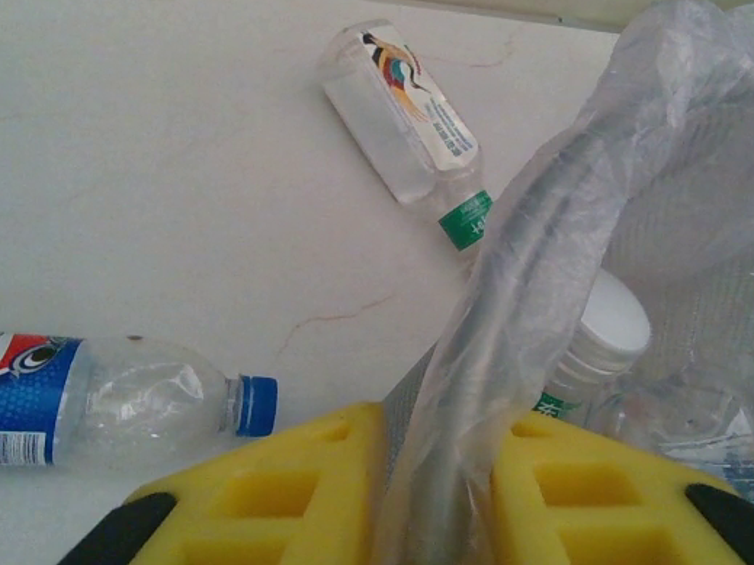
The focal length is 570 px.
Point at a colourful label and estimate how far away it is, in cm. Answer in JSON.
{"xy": [9, 375], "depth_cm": 24.4}
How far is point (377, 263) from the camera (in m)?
0.397
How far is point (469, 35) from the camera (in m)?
0.545
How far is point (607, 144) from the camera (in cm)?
10.3
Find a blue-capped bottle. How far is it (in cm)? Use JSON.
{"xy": [130, 401], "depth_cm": 26.5}
